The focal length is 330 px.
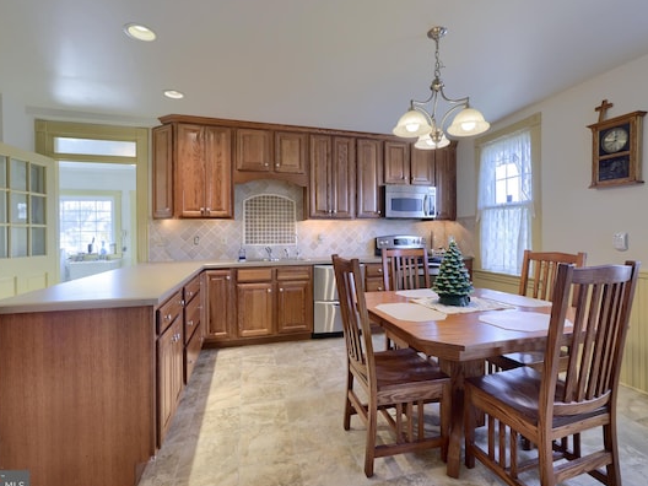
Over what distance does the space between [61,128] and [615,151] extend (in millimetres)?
5106

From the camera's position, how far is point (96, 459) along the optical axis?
159 centimetres

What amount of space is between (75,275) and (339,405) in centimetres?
564

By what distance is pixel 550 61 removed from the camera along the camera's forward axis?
2.36m

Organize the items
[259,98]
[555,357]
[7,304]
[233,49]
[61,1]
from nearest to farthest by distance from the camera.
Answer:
[555,357] < [7,304] < [61,1] < [233,49] < [259,98]

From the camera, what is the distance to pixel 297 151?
3.87m

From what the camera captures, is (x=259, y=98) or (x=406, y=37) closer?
(x=406, y=37)

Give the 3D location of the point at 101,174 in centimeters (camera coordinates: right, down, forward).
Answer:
(-402, -124, 623)

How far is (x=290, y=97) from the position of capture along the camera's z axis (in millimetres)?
3028

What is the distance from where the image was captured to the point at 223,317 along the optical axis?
346cm

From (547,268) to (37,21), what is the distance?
11.4 ft

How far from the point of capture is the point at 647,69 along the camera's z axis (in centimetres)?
226

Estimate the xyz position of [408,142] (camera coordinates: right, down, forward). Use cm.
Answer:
(109, -129, 423)

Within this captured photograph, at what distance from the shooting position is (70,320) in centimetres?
154

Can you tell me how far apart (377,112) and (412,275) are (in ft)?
5.79

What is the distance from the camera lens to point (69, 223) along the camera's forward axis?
6.26 meters

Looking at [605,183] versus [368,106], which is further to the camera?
[368,106]

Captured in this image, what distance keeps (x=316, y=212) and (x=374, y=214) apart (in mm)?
758

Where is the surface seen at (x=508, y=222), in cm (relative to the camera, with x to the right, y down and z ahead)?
(204, -22, 359)

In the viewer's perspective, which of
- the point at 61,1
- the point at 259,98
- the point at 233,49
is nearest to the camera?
the point at 61,1

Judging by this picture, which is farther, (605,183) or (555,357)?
(605,183)

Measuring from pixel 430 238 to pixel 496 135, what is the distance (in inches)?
60.2

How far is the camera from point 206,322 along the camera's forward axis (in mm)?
3362
